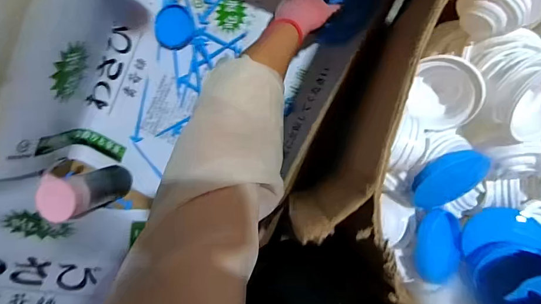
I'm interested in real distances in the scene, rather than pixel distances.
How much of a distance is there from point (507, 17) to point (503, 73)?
0.162 ft

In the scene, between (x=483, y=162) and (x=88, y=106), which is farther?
(x=88, y=106)

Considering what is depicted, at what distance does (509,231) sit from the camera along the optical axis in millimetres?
421

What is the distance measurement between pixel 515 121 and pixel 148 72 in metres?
0.598

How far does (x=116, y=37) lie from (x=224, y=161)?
1.575ft

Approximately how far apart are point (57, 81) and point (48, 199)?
186mm

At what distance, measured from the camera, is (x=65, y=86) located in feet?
1.850

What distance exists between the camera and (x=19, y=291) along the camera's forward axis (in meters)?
0.434

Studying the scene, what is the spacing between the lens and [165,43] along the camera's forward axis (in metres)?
0.675

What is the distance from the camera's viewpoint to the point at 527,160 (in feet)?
1.272

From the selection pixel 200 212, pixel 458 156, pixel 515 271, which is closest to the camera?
pixel 200 212

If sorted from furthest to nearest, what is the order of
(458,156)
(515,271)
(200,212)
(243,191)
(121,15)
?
(121,15), (515,271), (458,156), (243,191), (200,212)

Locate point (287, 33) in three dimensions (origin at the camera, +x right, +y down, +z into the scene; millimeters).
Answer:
(20, -153, 453)

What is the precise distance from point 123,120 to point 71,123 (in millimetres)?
105

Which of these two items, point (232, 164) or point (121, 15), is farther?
point (121, 15)

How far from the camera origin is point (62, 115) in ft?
1.936

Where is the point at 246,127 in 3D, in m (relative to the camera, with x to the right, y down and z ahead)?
(-0.025, -0.024, 0.336)

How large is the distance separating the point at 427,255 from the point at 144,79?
0.570 meters

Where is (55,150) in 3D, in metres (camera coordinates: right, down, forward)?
(-0.396, -0.003, 0.619)

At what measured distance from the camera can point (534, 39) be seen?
35.7cm

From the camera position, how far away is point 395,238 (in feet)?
1.354

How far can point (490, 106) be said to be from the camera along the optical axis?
349 mm

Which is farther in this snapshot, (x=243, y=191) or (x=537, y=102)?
(x=537, y=102)
